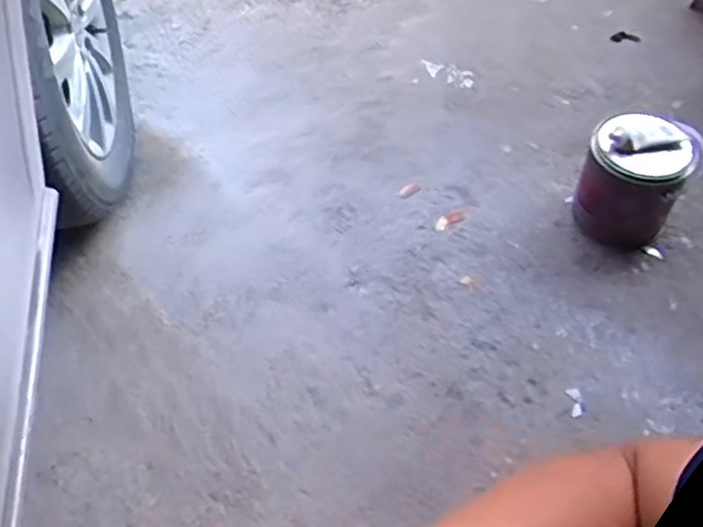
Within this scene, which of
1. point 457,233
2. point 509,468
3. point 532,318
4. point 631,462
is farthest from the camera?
point 457,233

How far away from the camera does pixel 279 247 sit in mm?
1178

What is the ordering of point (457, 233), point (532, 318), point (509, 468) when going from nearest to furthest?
point (509, 468) < point (532, 318) < point (457, 233)

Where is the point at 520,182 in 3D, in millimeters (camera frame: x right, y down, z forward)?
(305, -148, 1233)

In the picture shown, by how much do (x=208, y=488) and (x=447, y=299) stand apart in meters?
0.456

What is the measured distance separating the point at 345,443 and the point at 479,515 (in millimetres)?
629

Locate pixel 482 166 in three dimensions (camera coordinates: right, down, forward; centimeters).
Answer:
(24.6, -18.2, 127.8)

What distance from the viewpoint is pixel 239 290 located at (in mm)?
1114

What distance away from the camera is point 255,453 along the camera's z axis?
0.936 m

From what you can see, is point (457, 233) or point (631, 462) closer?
point (631, 462)

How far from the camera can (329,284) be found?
111.7 centimetres

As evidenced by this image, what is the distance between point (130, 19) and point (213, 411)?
111.3 centimetres

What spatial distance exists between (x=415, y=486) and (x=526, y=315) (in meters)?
0.327

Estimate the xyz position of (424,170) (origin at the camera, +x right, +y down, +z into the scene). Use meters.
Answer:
(0.137, -0.175, 1.275)

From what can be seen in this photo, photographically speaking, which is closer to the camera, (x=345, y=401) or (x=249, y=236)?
(x=345, y=401)

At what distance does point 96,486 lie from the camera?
36.03 inches

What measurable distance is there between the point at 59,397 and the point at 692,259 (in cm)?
101.4

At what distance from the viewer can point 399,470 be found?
0.923 meters

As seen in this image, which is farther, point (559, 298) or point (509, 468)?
point (559, 298)

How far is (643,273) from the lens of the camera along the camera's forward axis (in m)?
1.111

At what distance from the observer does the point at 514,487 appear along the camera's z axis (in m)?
0.356

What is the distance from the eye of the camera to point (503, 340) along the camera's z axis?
3.409ft

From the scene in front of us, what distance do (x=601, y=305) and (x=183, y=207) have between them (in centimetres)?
73.8
